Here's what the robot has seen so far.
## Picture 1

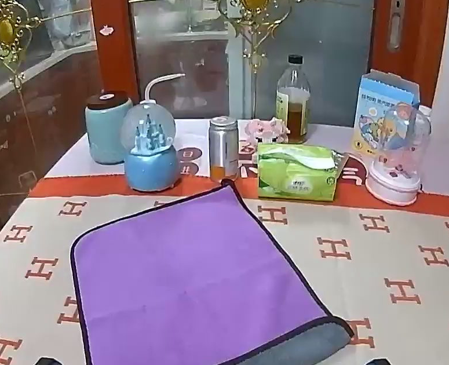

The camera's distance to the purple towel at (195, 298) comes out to 42.2 cm.
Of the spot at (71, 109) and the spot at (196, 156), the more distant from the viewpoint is the spot at (71, 109).
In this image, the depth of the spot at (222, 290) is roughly 43.3 cm.
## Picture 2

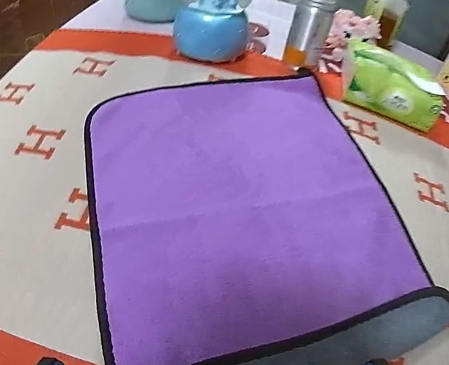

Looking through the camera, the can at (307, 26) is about 44.0 cm away.
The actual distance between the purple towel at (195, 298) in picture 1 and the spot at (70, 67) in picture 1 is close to 82.2 cm.
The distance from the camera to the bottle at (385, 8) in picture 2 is 53.4 cm.
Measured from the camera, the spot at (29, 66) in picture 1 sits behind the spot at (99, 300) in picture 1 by 50.2 cm.
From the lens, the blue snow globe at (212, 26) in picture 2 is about 42.4 cm away.
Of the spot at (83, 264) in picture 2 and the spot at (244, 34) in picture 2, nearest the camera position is the spot at (83, 264) in picture 2.
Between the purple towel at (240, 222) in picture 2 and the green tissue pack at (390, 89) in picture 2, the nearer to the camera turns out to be the purple towel.
